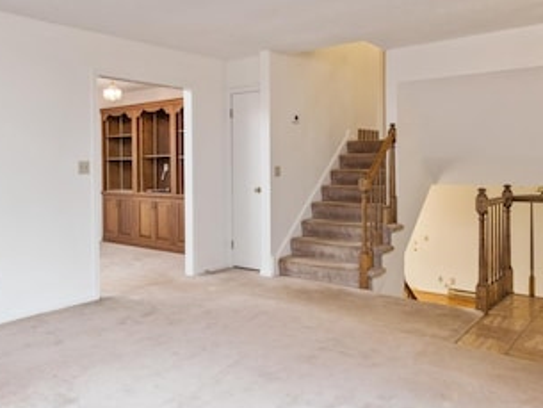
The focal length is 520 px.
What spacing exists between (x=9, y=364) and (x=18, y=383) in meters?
0.32

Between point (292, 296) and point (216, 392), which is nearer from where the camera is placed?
point (216, 392)

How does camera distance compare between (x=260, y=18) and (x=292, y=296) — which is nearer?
(x=260, y=18)

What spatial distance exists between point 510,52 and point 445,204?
408 cm

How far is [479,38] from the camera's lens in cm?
498

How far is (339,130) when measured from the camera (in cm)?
678

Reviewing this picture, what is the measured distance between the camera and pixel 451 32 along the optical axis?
487 centimetres

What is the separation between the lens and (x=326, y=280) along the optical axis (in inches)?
219

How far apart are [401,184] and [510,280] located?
1477 millimetres

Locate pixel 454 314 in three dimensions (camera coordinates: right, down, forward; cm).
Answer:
(144, 87, 446)

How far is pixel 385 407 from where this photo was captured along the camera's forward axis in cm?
277

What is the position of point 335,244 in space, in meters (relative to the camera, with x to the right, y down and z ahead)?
(0.65, 0.43, 5.74)

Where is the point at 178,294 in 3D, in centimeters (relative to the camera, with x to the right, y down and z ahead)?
(-89, 85, 482)

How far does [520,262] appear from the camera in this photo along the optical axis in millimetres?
8334

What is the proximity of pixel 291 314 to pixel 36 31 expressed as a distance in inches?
122

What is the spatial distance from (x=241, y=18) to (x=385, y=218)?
9.32 ft

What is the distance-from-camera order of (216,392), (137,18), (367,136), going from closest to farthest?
(216,392) → (137,18) → (367,136)

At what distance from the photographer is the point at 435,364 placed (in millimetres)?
3366

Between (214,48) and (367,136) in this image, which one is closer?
(214,48)

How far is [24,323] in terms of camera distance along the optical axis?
384 cm

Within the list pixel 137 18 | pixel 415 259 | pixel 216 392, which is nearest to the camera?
pixel 216 392

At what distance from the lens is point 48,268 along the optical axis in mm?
4154

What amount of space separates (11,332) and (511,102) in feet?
16.4
